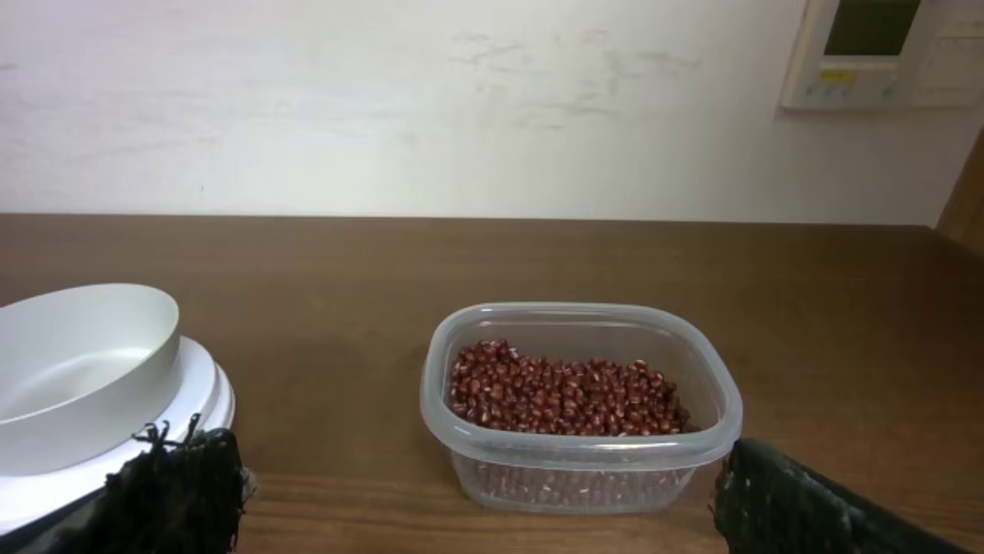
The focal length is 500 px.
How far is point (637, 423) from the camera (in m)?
0.273
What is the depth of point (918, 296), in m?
0.479
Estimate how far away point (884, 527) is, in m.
0.060
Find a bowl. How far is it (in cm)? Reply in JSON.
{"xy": [89, 337], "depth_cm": 30.9}
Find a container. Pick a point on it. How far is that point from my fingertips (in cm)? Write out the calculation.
Where the fingertips would meet: at (486, 459), depth: about 9.5 cm
Container: at (548, 474), depth: about 24.0 cm
Ahead = object depth - fingertip depth = 24.0 - 9.5 = 14.5 cm
Right of the fingertips: about 2.9 cm
Down from the fingertips: about 6.1 cm
Straight-line distance = sqrt(ahead^2 + right^2 + down^2) = sqrt(14.5^2 + 2.9^2 + 6.1^2) = 16.0 cm
